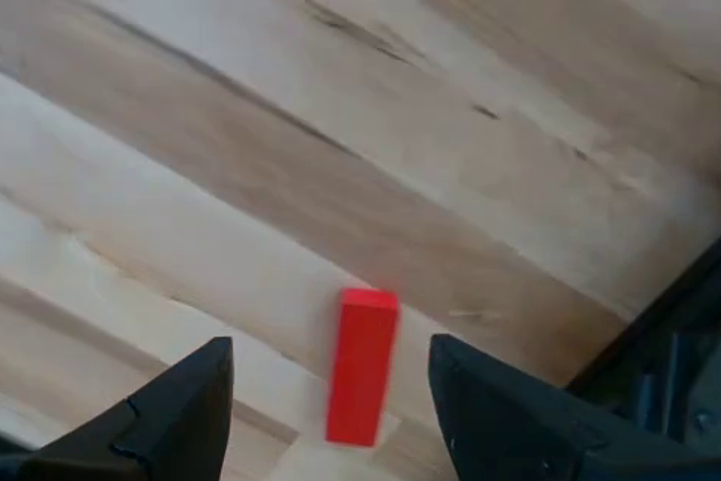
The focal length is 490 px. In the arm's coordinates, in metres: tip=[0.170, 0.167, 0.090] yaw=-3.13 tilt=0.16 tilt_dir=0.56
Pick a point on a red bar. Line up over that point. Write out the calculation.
Red bar: pixel (364, 366)
Spot straight below the gripper: (349, 212)
Gap right in the image ≈ 0.010 m
Gap up in the image ≈ -0.067 m
Image right, in the arm's axes = (cos(yaw), sin(yaw)) = (cos(-3.13), sin(-3.13)) = (-1.000, -0.012)
Image up, in the arm's axes = (-sin(yaw), cos(yaw)) = (0.012, -1.000)
Move = gap right · image right + gap up · image up = 0.010 · (-1.000, -0.012) + (-0.067) · (0.012, -1.000) = (-0.011, 0.067) m
Goal = tip + move = (0.170, 0.167) + (-0.011, 0.067) = (0.159, 0.234) m
Length of the move = √((-0.011)² + 0.067²) = 0.068 m
Lined up before moving (within 0.02 m)? 0.068 ≥ 0.02, so no
